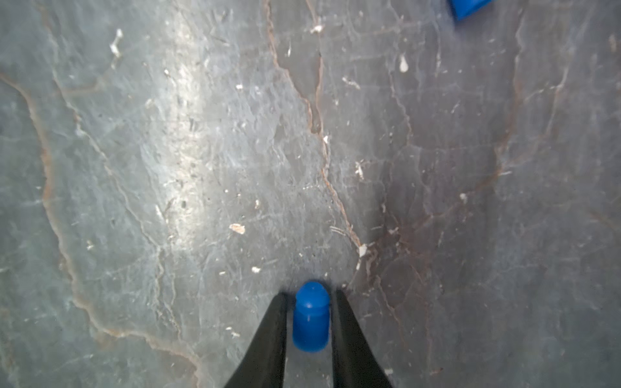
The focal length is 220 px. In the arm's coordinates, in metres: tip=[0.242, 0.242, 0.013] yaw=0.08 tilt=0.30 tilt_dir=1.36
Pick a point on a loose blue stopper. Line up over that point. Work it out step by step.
Loose blue stopper: pixel (311, 319)
Spot straight below the gripper: (307, 311)
Error right in the picture ≈ 0.001 m
Error up in the picture ≈ 0.002 m
Picture right, in the arm's axes = (cos(yaw), sin(yaw)) = (cos(0.08), sin(0.08)) = (0.997, 0.080)
Picture up, in the arm's axes = (-sin(yaw), cos(yaw)) = (-0.080, 0.997)
Move = error right * picture right + error up * picture up = 0.001 * (0.997, 0.080) + 0.002 * (-0.080, 0.997) = (0.001, 0.002) m
Target = tip + move = (0.242, 0.242) + (0.001, 0.002) = (0.243, 0.244) m
Distance to move = sqrt(0.001^2 + 0.002^2) = 0.002 m
Lined up to begin with (within 0.02 m)? 0.002 < 0.02, so yes
